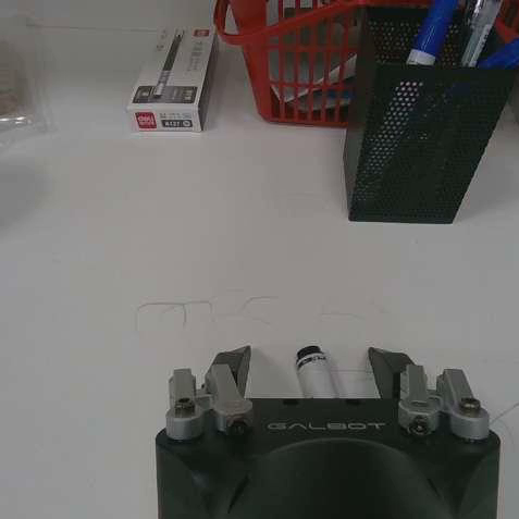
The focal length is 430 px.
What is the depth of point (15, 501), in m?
0.189
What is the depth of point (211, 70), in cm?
39.4
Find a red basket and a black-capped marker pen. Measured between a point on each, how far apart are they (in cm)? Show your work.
Red basket: pixel (299, 66), depth ≈ 30.9 cm
Black-capped marker pen: pixel (314, 371), depth ≈ 21.1 cm
Offset across the image ≈ 19.7 cm
Depth offset = 30.9 - 21.1 = 9.8 cm
Distance = √(offset across the image² + depth offset²) = √(19.7² + 9.8²) = 22.0 cm
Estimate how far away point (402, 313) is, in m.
0.249
